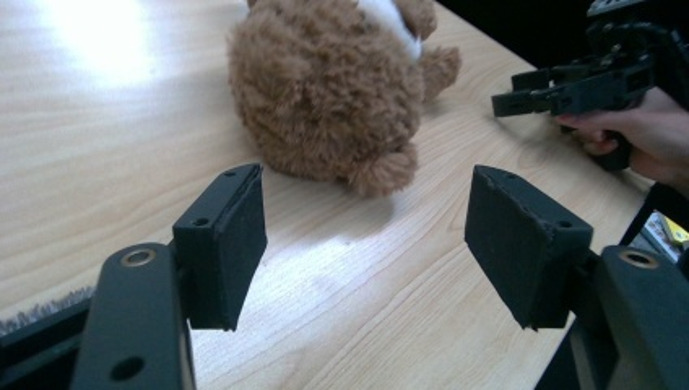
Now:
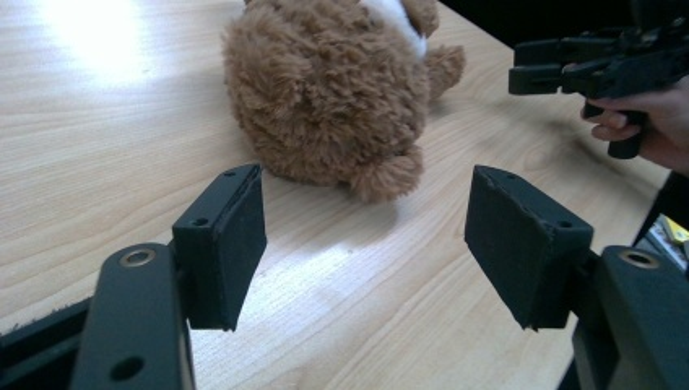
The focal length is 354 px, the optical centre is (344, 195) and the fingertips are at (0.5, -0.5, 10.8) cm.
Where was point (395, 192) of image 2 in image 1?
[391, 187]
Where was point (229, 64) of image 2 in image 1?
[234, 65]
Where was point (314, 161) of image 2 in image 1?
[313, 157]
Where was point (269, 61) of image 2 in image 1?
[271, 62]
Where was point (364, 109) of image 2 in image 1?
[361, 108]
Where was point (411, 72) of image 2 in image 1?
[406, 73]
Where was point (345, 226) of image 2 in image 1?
[343, 219]
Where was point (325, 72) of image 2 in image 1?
[324, 73]
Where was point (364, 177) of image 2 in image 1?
[361, 173]
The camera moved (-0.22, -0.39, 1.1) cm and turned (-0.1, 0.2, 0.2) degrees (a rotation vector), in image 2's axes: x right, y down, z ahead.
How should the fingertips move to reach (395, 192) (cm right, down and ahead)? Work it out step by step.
Same point in image 1: (391, 187)
Lens distortion: small
With the camera's turn undone = (391, 187) rotated by (0.1, -0.2, -0.2) degrees = (390, 186)
Disparity in y = 186 - 192 = -6 px, too small to triangulate
Depth by eye ≈ 22.9 cm
Right of the camera = (x - centre x) · depth / focal length = (395 - 344) · 22.9 / 354 = 3.3 cm
Down from the camera = (y - centre y) · depth / focal length = (192 - 195) · 22.9 / 354 = -0.2 cm
Offset = (right, down, depth) - fingertips = (3.3, -0.2, 22.9) - (0.5, -0.5, 10.8) = (2.8, 0.3, 12.1) cm
Is that point where the fingertips would close? no
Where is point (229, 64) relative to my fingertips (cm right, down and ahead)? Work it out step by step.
Same point in image 1: (234, 65)
Lens distortion: small
With the camera's turn undone = (234, 65) rotated by (0.1, -0.2, -0.2) degrees = (232, 65)
Disparity in x = 232 - 229 = 3 px, too small to triangulate
Depth by eye ≈ 20.7 cm
Right of the camera = (x - centre x) · depth / focal length = (229 - 344) · 20.7 / 354 = -6.7 cm
Down from the camera = (y - centre y) · depth / focal length = (64 - 195) · 20.7 / 354 = -7.7 cm
Offset = (right, down, depth) - fingertips = (-6.7, -7.7, 20.7) - (0.5, -0.5, 10.8) = (-7.2, -7.2, 9.9) cm
Is that point where the fingertips would close? no
